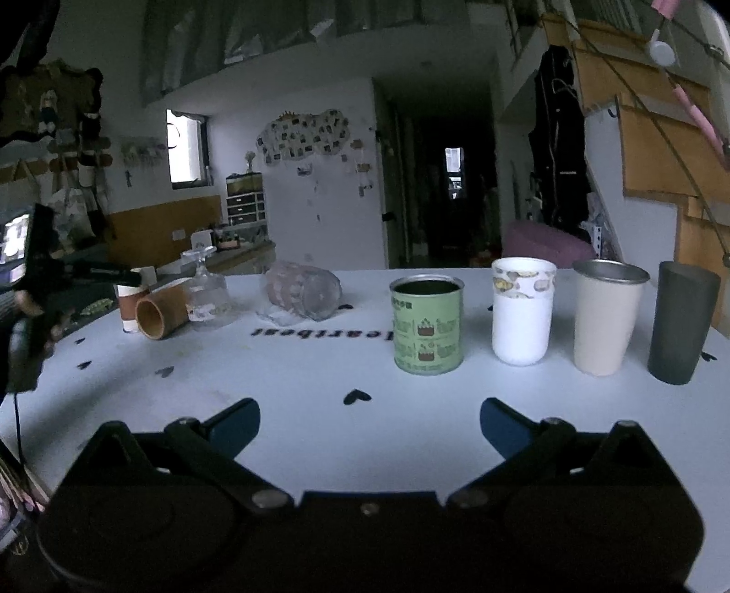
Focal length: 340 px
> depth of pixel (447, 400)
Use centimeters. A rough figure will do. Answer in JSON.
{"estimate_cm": 27}
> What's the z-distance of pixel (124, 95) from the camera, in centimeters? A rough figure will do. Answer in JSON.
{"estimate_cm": 175}
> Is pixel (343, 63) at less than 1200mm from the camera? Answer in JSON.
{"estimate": false}
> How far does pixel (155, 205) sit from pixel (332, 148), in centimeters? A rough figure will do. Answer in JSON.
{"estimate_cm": 154}
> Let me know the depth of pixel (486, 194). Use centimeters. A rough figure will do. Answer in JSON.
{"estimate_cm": 354}
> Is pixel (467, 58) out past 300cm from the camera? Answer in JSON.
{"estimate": false}
